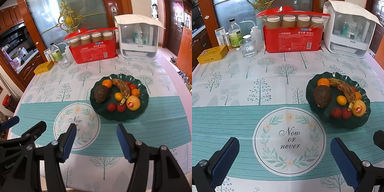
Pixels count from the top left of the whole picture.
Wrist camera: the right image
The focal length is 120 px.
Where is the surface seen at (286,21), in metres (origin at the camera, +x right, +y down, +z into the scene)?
(-0.003, -0.329, 0.439)

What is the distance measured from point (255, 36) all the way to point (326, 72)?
0.415 metres

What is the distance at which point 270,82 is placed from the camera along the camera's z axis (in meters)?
0.438

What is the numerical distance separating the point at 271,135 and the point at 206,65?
56.1 cm

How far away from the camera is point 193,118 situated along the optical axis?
0.331m

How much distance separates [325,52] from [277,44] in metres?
0.265

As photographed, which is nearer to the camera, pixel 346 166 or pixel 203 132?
pixel 346 166

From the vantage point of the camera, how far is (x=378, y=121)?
330 millimetres

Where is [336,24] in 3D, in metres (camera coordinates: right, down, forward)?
(0.238, -0.350, 0.461)

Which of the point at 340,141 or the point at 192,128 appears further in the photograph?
the point at 192,128

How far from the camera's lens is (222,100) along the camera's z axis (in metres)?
0.385

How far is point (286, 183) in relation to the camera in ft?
0.750

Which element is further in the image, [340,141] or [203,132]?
[203,132]

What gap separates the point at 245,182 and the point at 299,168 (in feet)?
0.470

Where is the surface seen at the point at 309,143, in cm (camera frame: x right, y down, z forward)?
(5.9, 12.7, 29.6)

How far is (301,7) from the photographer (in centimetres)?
56.5

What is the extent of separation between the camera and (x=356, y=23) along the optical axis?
1.436 ft

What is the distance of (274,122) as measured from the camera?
0.337m

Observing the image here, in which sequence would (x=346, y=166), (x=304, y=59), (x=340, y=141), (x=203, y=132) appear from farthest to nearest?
1. (x=304, y=59)
2. (x=203, y=132)
3. (x=340, y=141)
4. (x=346, y=166)

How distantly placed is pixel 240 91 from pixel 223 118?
119 mm

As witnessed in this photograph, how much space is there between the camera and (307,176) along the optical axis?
0.785ft

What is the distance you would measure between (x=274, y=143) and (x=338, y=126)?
18.6cm

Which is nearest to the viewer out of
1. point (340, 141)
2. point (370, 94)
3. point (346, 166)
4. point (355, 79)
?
point (346, 166)
